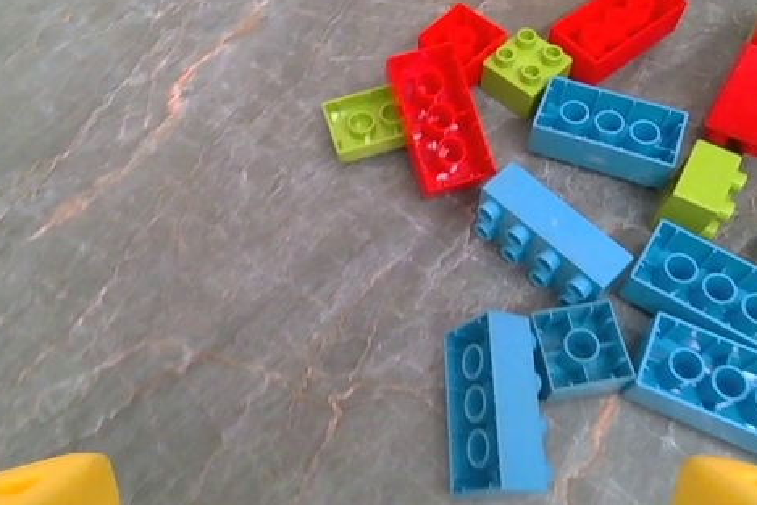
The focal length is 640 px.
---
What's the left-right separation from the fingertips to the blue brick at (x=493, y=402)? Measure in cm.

3.6 right

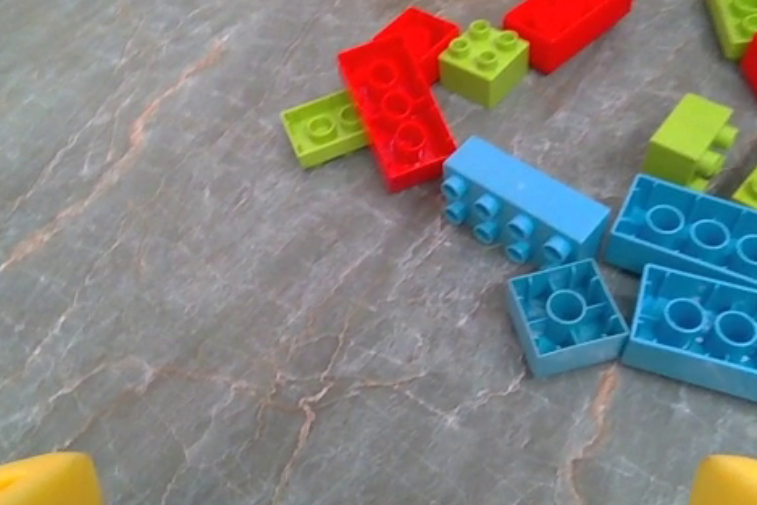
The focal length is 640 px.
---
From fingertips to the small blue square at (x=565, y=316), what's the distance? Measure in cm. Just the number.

14.8

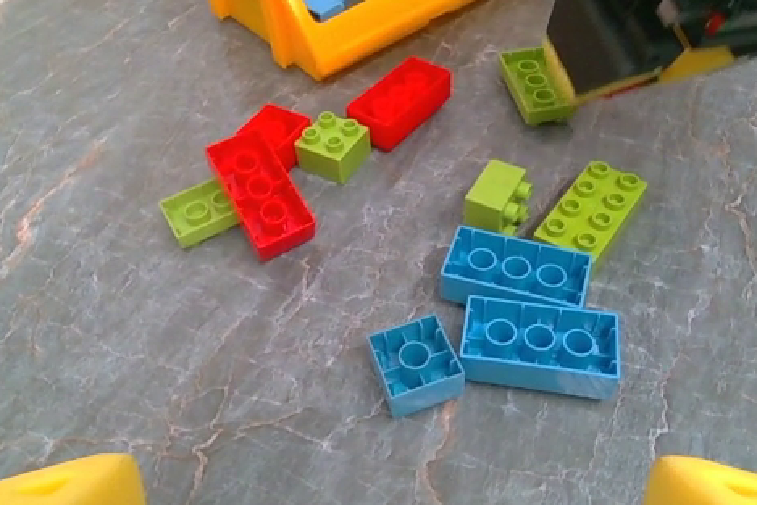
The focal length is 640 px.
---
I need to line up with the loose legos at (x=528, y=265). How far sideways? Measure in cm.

6.2 right

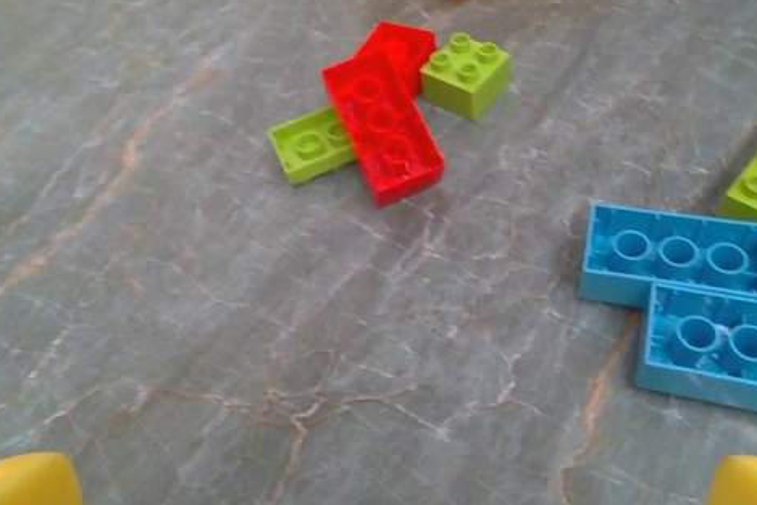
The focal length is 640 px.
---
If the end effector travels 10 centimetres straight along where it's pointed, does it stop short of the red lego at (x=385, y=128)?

yep

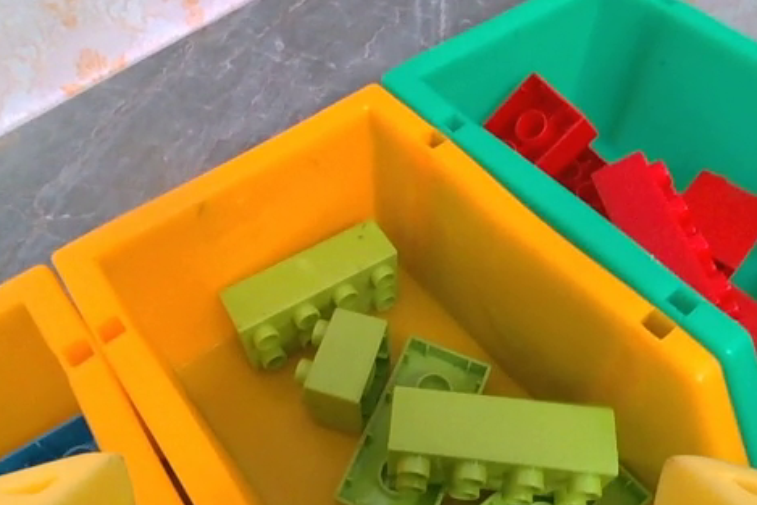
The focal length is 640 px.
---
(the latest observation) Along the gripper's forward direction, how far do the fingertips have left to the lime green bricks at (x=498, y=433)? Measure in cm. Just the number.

6.9

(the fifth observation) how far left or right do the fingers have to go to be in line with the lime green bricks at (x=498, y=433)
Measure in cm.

3.0 right

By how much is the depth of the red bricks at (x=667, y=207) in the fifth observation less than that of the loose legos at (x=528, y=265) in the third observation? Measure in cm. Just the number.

8.2

